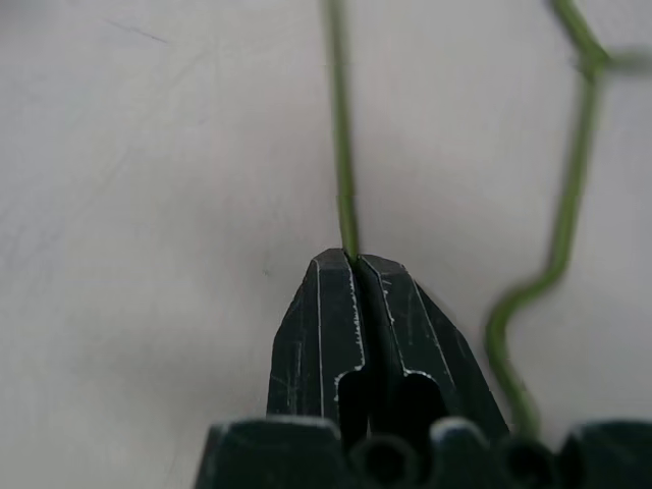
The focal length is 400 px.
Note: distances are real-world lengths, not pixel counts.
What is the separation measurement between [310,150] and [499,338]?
0.065 m

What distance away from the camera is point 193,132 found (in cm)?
10.9

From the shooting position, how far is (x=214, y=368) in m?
0.098

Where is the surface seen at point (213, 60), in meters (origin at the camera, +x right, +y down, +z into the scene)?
(-0.030, -0.051, 0.112)

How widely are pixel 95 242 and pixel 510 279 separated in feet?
0.346

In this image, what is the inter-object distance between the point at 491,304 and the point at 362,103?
0.199ft

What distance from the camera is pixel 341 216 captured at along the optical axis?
0.104 metres

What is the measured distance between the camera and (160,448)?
0.093m

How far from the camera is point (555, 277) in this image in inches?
3.77

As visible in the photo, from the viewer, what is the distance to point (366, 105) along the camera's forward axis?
10.7cm

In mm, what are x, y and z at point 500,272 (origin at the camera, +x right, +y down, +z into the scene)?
(43, 7, 96)

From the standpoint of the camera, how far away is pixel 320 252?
104 millimetres

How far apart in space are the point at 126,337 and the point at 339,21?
0.102 m

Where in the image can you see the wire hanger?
(345,153)

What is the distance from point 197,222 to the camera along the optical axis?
0.351 feet
